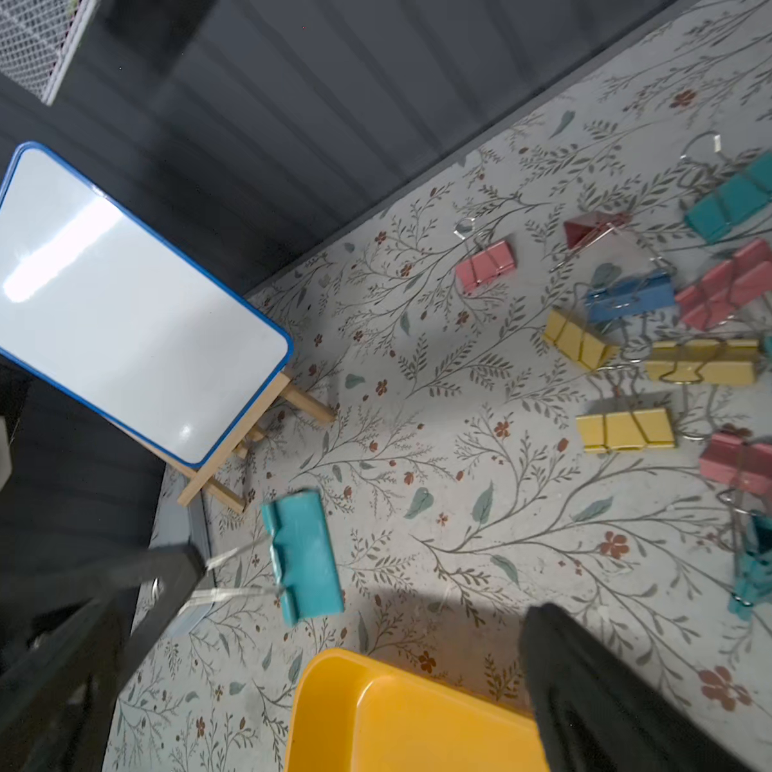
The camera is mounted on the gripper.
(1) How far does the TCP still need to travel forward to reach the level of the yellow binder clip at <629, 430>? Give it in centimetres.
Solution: 17.7 centimetres
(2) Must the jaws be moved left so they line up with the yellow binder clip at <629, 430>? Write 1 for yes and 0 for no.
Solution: 0
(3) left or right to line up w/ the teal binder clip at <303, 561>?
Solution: left
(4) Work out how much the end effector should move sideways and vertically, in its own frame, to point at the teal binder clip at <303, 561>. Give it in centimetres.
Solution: 1.1 centimetres to the left, 6.3 centimetres down
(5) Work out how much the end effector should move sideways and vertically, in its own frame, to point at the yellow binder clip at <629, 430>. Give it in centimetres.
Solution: 19.6 centimetres to the right, 6.6 centimetres down
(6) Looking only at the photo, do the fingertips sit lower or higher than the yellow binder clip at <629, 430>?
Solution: lower
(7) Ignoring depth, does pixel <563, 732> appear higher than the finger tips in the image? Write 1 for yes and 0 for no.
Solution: 0
